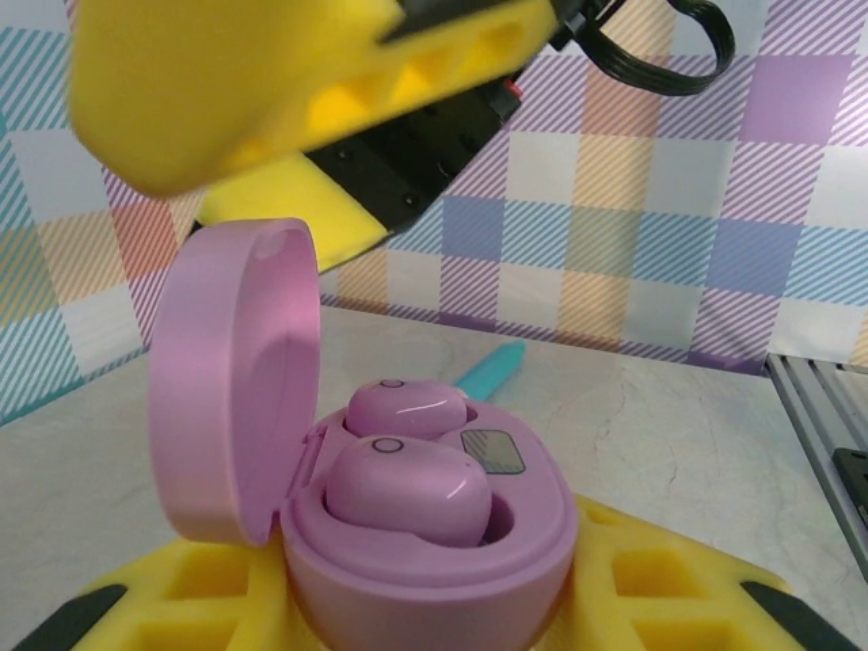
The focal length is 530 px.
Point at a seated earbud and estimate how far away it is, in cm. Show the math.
Location: (423, 488)
Edge pixels: (331, 469), (489, 506)
Apparent size = √((489 − 331)² + (506 − 469)²) = 162 px
Actual size ≈ 2.0 cm
Distance = focal length × actual size ÷ apparent size = 530 × 2.0 ÷ 162 = 6.5 cm
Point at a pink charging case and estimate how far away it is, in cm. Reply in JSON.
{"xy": [219, 475], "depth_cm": 5.3}
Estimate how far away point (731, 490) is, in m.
0.432
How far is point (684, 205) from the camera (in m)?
0.646
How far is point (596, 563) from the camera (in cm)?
6.3
